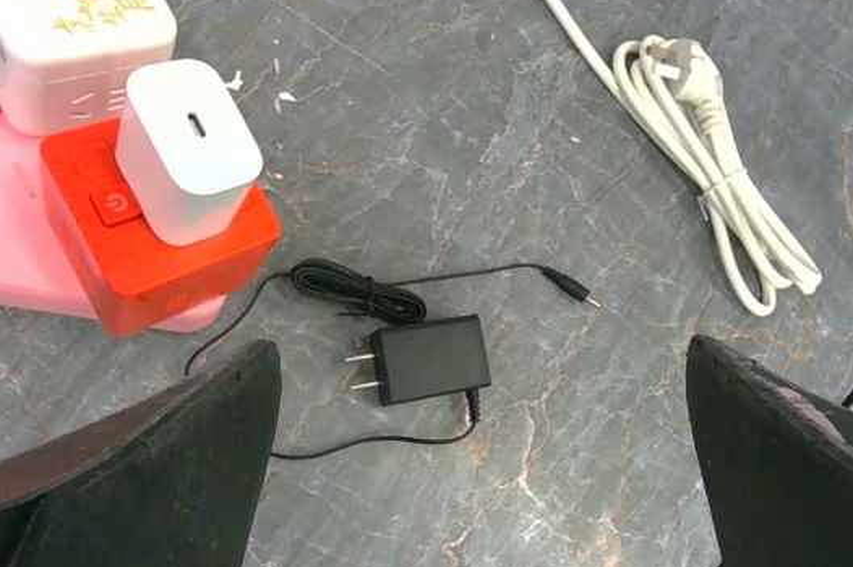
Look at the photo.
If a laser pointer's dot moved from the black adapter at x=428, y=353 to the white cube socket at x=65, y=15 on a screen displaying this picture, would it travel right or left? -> left
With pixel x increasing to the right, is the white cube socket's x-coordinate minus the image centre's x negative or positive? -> negative
